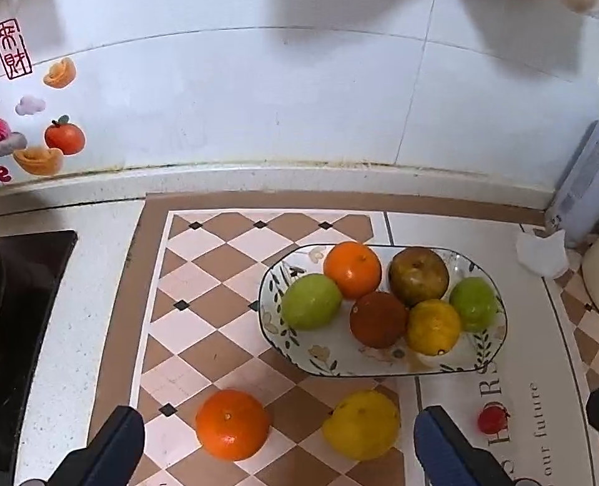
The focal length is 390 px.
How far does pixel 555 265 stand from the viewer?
0.448 meters

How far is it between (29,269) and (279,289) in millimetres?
340

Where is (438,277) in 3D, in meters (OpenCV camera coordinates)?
(0.142, 0.032, 0.371)

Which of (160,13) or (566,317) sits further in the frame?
(566,317)

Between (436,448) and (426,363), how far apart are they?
0.291 metres

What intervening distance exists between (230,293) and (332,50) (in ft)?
0.963

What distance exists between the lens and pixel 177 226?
18.87 inches

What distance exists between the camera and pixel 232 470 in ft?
0.968

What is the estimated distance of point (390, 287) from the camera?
39.2cm

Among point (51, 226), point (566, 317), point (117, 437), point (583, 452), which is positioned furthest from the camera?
point (51, 226)

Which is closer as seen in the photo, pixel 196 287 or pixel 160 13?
pixel 160 13

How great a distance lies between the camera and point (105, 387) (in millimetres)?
335

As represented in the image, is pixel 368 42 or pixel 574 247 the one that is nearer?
pixel 368 42

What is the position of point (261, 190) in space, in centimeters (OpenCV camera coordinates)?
(-5.2, -7.3, 52.4)

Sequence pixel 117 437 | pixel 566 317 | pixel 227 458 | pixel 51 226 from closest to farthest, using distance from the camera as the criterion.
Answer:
pixel 117 437 < pixel 227 458 < pixel 566 317 < pixel 51 226

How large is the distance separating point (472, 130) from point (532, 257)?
193 mm

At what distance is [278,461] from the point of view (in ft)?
0.995

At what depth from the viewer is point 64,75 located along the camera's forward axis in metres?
0.363

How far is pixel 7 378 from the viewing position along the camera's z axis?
323 millimetres

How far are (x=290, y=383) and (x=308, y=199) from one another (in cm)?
25.5

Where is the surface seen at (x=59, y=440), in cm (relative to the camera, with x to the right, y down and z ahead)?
(-24.4, 19.1, 29.2)

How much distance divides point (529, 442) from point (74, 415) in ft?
1.592

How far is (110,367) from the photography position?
350 millimetres
